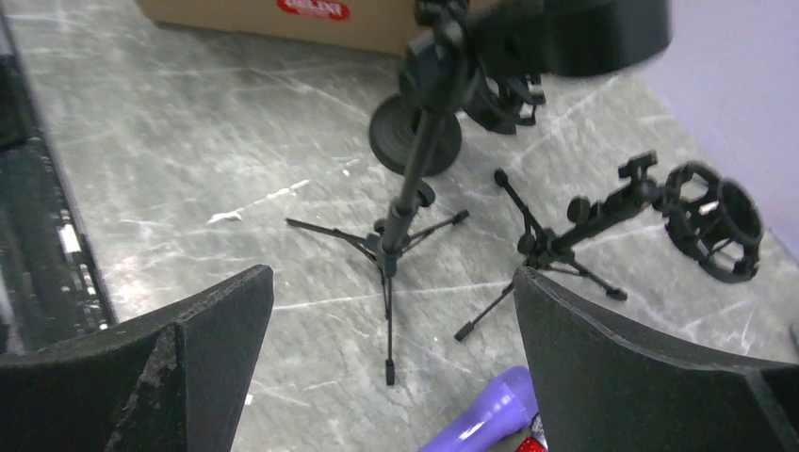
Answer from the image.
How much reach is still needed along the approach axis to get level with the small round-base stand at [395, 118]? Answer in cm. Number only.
31.7
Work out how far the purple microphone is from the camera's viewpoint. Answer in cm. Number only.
35.2
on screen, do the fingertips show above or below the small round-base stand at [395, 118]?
below
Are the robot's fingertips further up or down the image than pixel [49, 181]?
down
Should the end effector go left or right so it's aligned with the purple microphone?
right
